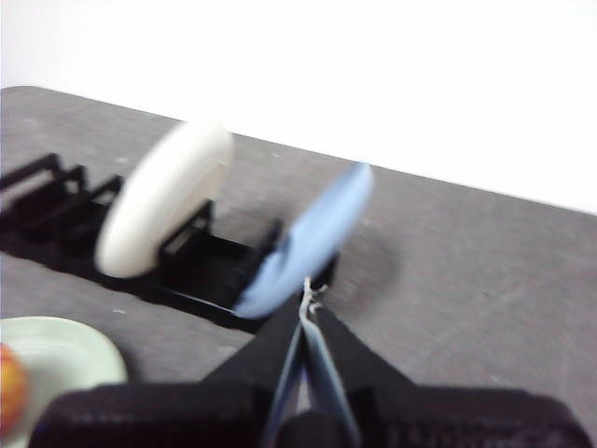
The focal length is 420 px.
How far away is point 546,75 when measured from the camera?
0.635 metres

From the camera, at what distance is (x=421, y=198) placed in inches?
27.57

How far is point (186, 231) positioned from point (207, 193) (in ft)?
0.161

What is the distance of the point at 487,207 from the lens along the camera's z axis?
0.693 m

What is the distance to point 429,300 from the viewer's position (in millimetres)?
503

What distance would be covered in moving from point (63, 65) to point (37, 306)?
656 mm

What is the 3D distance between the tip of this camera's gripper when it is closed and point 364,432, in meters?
0.070

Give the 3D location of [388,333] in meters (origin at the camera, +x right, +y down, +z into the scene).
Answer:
(0.089, 0.120, 0.454)

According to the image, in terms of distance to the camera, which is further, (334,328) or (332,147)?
(332,147)

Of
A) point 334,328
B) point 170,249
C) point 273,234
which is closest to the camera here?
point 334,328

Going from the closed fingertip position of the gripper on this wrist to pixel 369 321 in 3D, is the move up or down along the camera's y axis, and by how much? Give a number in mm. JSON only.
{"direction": "down", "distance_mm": 84}

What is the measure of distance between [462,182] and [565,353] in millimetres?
370

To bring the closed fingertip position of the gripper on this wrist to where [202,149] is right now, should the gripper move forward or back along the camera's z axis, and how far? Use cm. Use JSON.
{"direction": "forward", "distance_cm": 25.3}

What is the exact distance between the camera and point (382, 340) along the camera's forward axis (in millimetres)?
448

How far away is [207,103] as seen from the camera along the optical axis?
0.837m

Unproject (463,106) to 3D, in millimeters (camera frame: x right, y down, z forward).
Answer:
(257, -190, 692)

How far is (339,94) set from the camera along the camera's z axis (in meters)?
0.748

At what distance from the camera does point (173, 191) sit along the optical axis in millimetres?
370

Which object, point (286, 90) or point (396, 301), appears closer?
point (396, 301)

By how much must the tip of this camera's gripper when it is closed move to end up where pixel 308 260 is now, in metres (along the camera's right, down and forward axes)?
(0.002, 0.004, 0.197)

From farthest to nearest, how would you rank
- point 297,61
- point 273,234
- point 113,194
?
point 297,61, point 113,194, point 273,234

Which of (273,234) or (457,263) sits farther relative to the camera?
(457,263)

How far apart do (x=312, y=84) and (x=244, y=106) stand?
146 millimetres

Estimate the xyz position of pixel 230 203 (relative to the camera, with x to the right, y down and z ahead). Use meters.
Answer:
(-0.115, -0.030, 0.642)

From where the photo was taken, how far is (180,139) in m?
0.362

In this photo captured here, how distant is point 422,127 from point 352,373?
2.304 feet

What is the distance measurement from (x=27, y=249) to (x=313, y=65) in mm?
517
